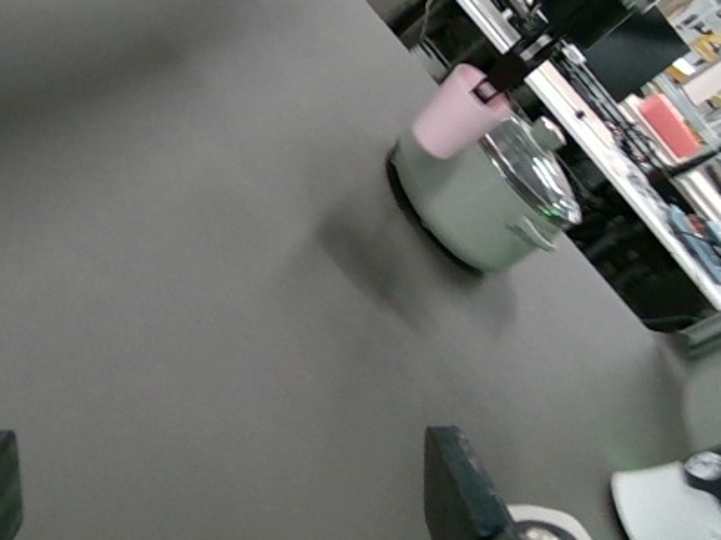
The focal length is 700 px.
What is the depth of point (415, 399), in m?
0.69
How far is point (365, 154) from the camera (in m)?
0.94
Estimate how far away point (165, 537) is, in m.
0.41
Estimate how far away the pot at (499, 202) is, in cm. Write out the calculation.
Real size ≈ 21.2 cm
Edge pixels: (412, 206), (568, 184)
Apparent size = √((568 − 412)² + (206 − 184)²) = 158 px
Distance from the camera = focal length × real size / apparent size = 700 × 21.2 / 158 = 93.9 cm
